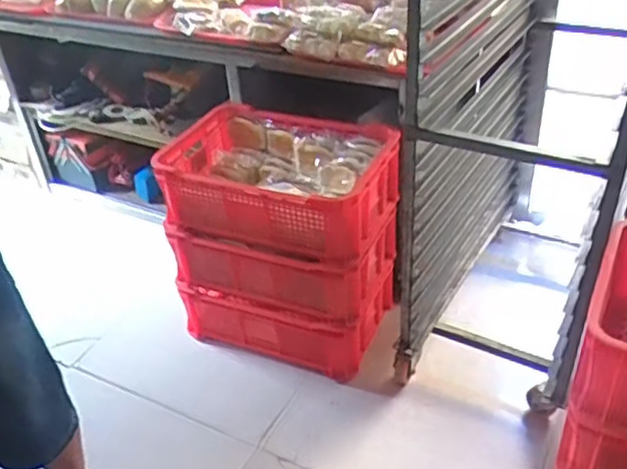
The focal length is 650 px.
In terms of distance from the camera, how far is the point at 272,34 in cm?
141.2

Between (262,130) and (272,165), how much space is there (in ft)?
0.30

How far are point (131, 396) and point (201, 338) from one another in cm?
22.4

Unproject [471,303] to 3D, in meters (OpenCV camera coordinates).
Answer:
(0.439, 0.192, 1.810)

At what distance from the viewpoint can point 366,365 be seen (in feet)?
5.14

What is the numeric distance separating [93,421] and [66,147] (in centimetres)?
93.2

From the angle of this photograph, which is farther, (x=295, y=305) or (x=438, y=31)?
(x=295, y=305)

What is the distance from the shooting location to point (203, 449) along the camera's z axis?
1455 millimetres

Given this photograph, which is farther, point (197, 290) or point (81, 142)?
point (81, 142)

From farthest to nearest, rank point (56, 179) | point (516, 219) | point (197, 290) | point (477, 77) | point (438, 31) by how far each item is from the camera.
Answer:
1. point (56, 179)
2. point (516, 219)
3. point (197, 290)
4. point (477, 77)
5. point (438, 31)

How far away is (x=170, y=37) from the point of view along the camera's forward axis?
5.002 ft

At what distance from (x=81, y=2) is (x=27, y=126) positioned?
1.959 ft

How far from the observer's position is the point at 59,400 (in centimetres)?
103.7

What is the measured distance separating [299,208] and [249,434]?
539 mm

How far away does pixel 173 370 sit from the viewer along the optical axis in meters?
1.60

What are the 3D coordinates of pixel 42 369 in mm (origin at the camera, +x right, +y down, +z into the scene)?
(-415, 207, 997)

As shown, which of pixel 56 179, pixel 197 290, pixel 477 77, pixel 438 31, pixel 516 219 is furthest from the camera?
pixel 56 179

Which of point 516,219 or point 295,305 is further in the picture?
point 516,219

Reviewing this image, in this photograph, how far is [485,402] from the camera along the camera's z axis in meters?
1.53

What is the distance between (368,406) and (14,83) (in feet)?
4.71

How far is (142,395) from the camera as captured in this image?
1.55 meters

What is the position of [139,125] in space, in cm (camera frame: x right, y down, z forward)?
(-49.9, -31.4, 187.0)

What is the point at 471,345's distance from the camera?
60.02 inches
